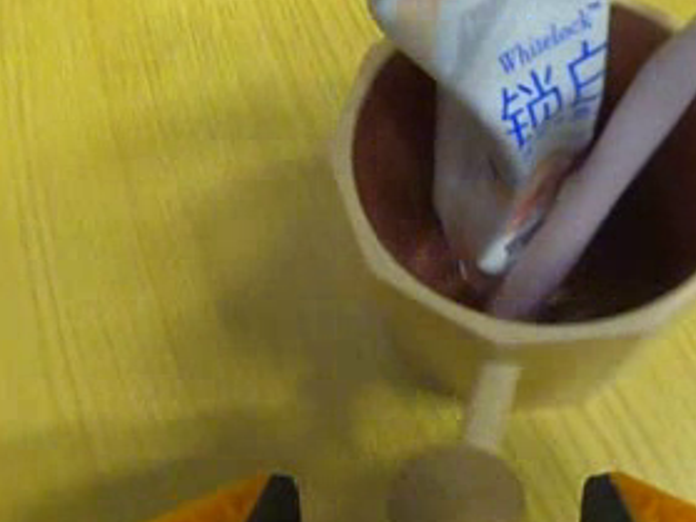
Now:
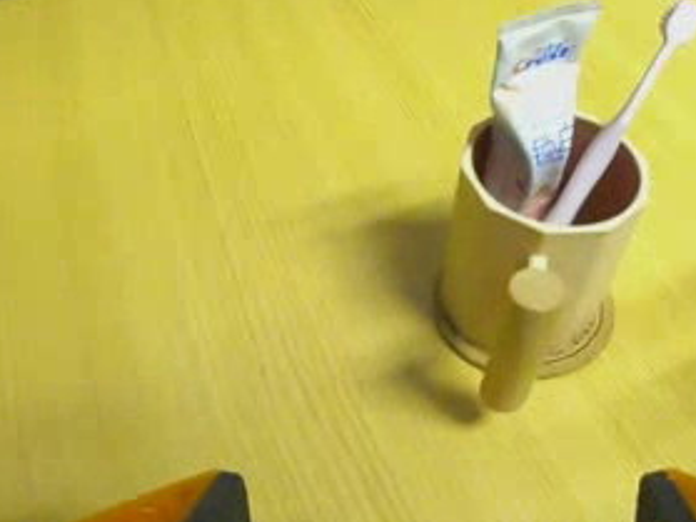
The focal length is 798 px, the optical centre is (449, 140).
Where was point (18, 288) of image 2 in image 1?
[55, 204]
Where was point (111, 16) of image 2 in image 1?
out of view
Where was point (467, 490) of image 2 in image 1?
out of view
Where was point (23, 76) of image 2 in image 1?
out of view
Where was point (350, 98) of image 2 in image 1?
out of view
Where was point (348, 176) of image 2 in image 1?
out of view
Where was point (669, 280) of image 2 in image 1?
out of view
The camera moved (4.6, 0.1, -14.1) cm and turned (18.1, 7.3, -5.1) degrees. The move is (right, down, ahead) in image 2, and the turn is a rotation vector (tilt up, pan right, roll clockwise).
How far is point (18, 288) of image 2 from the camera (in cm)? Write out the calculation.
In image 1: (55, 204)
Lens distortion: too large to triangulate
Depth by eye ~ 35.3 cm
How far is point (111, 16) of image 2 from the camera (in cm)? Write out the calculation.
In image 1: out of view, so can't triangulate
Depth by eye ~ 52.8 cm
